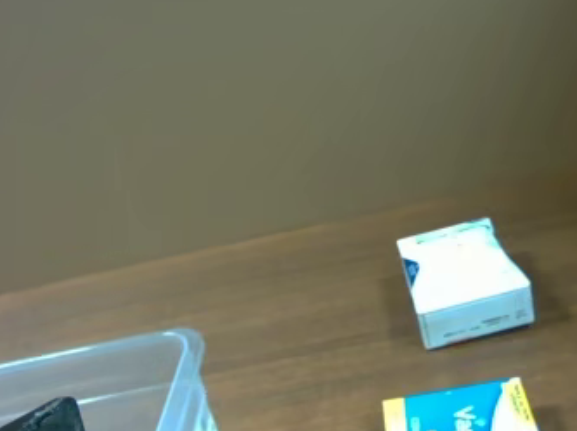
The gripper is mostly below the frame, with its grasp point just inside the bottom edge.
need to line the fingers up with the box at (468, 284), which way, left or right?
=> The box at (468, 284)? right.
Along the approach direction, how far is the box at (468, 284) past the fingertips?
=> 27.4 centimetres more.
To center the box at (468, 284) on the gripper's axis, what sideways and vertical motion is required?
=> It's 6.9 centimetres right and 13.4 centimetres down.
